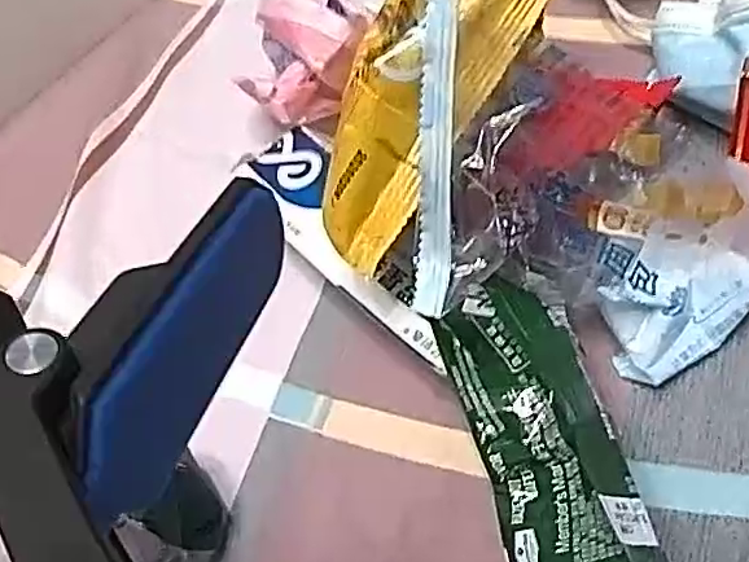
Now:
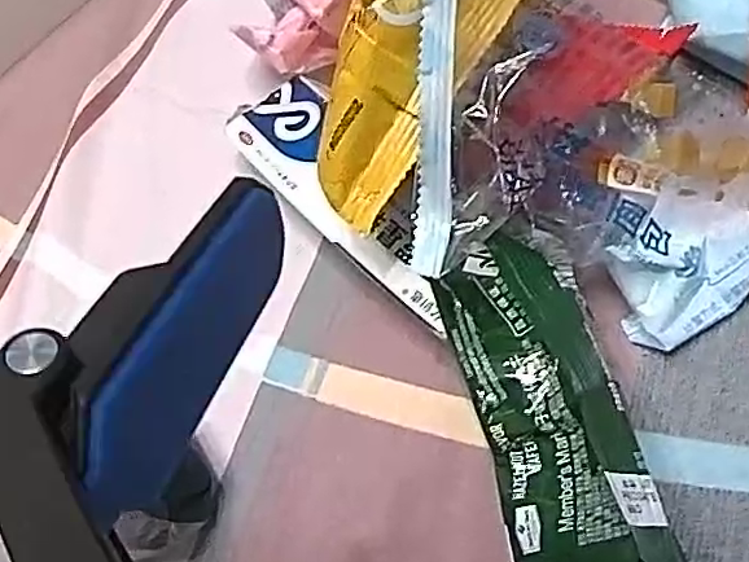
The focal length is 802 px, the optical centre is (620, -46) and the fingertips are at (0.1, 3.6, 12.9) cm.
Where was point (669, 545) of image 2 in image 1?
out of view
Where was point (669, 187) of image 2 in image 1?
[655, 231]
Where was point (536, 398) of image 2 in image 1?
[532, 430]
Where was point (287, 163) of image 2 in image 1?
[290, 210]
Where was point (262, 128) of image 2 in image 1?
[266, 177]
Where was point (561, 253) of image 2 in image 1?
[554, 294]
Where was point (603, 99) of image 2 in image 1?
[592, 149]
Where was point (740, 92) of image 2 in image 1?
[722, 141]
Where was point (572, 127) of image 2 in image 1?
[563, 176]
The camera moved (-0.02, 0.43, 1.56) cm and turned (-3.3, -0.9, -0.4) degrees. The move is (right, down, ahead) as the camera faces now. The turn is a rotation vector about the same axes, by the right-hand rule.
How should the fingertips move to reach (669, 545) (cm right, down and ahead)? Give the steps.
Same point in image 1: out of view, so can't triangulate
Depth ≈ 15.5 cm
Right of the camera ≈ 1.2 cm
Down from the camera ≈ 14.4 cm
Offset = (right, down, depth) - fingertips = (1.2, 14.4, 15.5) - (0.1, 3.6, 12.9) = (1.1, 10.8, 2.6) cm
Between the fingers? no
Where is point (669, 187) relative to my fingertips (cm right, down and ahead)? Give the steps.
Same point in image 1: (655, 231)
Lens distortion: small
With the camera's turn undone = (655, 231) rotated by (3.3, 0.9, 0.4) degrees = (665, 181)
Shift in y = 181 - 187 = -6 px, too small to triangulate
Depth ≈ 23.5 cm
Right of the camera ≈ 1.5 cm
Down from the camera ≈ 7.1 cm
Offset = (right, down, depth) - fingertips = (1.5, 7.1, 23.5) - (0.1, 3.6, 12.9) = (1.4, 3.5, 10.6) cm
Between the fingers? no
